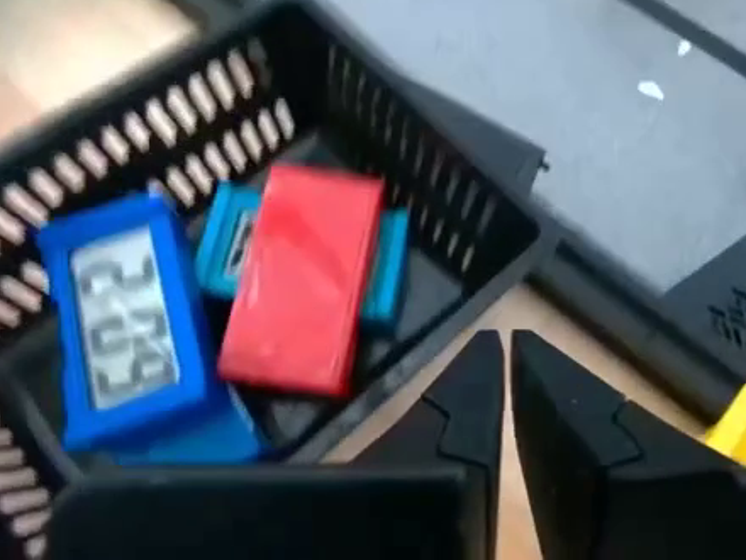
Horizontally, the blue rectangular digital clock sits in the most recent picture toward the left.
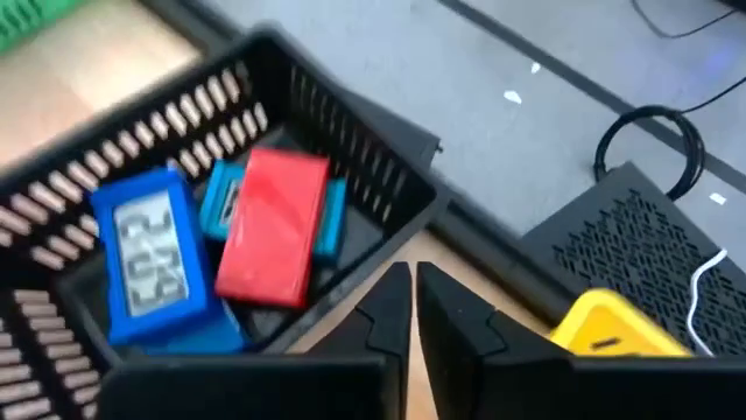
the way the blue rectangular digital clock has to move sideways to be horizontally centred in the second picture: right.
